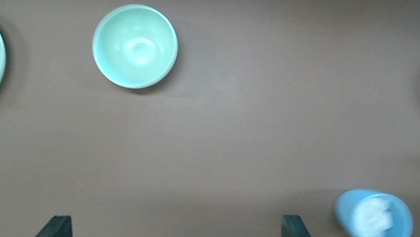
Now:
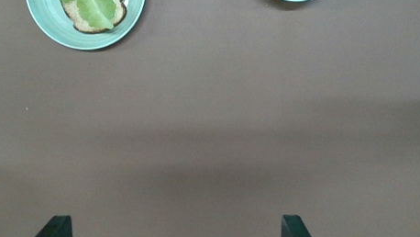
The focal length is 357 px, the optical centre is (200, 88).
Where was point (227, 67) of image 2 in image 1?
[75, 145]
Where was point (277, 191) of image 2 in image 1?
out of view
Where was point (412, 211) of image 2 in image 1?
out of view
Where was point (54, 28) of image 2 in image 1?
out of view
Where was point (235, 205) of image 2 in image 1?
out of view
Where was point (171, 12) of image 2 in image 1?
[28, 88]
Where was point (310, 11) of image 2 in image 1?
[157, 97]
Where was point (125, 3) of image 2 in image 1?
out of view
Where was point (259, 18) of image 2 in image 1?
[109, 100]
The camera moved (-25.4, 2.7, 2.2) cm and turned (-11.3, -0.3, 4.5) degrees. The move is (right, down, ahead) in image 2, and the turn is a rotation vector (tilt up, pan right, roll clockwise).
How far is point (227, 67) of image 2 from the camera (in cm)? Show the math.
Same point in image 1: (75, 145)
Lens distortion: small
Without the rotation = (75, 145) rotated by (11.3, 0.3, -4.5) degrees = (81, 84)
Parallax in x = 81 - 227 = -146 px
Pixels from centre = 81 - 200 = -119 px
Depth = (focal length · move right - pixels from centre · move ahead) / parallax = (357 · (-25.4) - (-119) · 2.2) / (-146) = (-9067.8 - (-261.8)) / (-146) = -8806 / (-146) = 60.3 cm
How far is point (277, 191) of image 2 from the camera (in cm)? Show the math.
Same point in image 1: out of view, so can't triangulate
Depth by eye ≈ 61.4 cm
